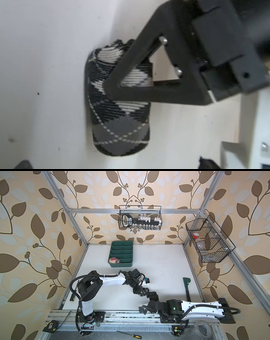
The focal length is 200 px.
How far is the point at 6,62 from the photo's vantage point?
0.442ft

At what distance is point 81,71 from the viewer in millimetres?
185

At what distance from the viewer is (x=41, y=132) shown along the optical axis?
0.546 feet

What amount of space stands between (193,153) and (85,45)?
32.4 centimetres

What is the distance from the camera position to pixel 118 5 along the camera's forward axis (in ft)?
0.668

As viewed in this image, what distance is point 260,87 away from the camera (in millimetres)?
108

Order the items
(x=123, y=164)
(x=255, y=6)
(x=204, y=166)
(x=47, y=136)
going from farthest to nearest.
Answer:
1. (x=123, y=164)
2. (x=47, y=136)
3. (x=255, y=6)
4. (x=204, y=166)

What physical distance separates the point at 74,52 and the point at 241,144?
0.469 ft

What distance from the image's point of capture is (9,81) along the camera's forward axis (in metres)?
0.139

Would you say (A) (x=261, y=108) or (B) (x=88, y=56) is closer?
(A) (x=261, y=108)

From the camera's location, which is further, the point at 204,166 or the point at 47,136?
the point at 47,136

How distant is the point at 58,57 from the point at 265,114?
0.150 metres

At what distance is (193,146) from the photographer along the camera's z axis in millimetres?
419

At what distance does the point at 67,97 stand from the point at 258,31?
14.8 centimetres

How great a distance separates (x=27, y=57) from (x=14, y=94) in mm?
27

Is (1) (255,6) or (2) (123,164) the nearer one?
(1) (255,6)

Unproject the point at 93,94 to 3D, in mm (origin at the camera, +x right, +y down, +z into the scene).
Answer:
(-35, 7, 169)

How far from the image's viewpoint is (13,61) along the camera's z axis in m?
0.138

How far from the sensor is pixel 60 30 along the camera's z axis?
161mm

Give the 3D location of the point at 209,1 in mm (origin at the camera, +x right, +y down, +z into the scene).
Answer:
(39, -41, 106)

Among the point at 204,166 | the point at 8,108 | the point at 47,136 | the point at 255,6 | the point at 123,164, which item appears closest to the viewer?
the point at 204,166

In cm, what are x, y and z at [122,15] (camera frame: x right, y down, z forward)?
(-1.3, -7.1, 21.1)
